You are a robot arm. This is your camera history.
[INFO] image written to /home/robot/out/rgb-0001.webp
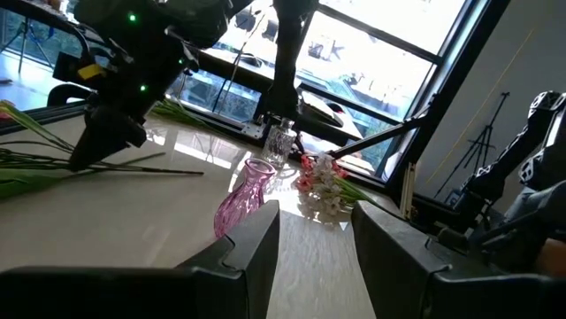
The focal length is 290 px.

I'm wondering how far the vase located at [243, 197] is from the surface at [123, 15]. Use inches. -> 9.6 inches.
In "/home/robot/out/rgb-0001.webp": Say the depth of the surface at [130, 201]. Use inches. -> 14.7 inches.
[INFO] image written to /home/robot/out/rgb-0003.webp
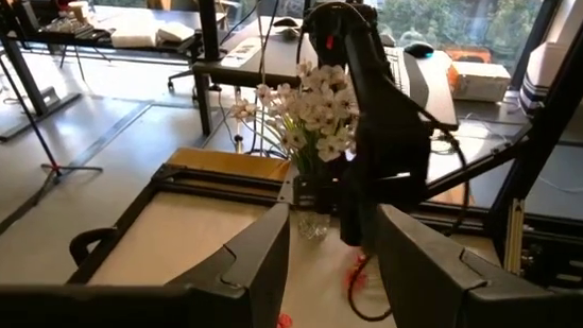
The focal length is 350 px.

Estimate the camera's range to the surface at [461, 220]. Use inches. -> 26.7 inches.
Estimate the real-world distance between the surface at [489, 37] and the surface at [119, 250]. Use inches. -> 144.3 inches.
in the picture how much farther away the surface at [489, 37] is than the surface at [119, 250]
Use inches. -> 100.9 inches.
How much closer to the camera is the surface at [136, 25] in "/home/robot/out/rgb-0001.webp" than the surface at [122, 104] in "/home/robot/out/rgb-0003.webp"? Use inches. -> 107.9 inches.
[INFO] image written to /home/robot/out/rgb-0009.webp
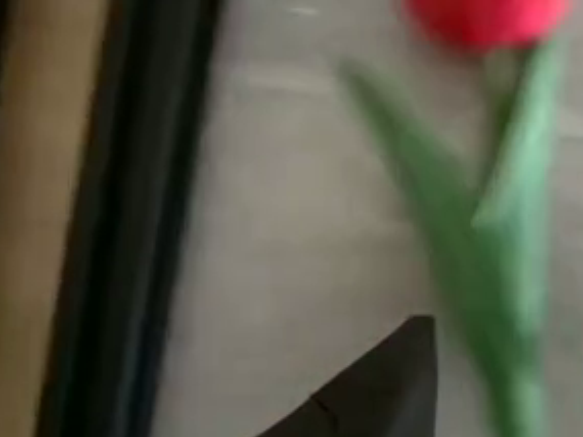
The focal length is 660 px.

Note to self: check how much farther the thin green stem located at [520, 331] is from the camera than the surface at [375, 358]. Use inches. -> 2.2 inches.
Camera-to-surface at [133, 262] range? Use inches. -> 5.8 inches.
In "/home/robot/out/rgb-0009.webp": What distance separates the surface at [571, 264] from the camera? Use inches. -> 5.6 inches.
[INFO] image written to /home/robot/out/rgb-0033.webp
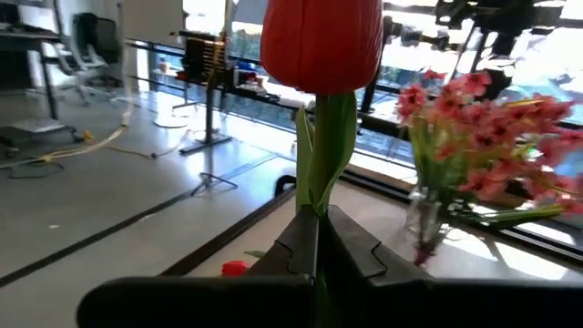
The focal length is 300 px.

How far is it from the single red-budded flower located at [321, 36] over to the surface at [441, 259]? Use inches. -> 26.8 inches.
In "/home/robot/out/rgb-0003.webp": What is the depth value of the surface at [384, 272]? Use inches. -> 3.8 inches.
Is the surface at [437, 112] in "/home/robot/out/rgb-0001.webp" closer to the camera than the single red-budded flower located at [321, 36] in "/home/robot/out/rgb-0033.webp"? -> No.
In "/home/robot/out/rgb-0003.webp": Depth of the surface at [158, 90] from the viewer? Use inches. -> 129.1 inches.
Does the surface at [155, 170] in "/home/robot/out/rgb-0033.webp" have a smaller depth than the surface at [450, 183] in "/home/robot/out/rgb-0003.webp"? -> No.
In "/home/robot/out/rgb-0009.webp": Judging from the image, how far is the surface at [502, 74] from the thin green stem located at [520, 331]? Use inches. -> 2.3 inches.
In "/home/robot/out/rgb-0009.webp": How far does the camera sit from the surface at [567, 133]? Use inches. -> 5.6 inches.
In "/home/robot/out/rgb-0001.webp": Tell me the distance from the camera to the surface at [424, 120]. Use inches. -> 28.9 inches.
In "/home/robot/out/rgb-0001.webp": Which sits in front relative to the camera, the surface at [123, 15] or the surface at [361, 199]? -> The surface at [123, 15].
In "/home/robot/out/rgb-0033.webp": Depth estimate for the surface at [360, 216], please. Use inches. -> 30.1 inches.
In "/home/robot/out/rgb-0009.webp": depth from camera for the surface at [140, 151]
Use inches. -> 5.8 inches.
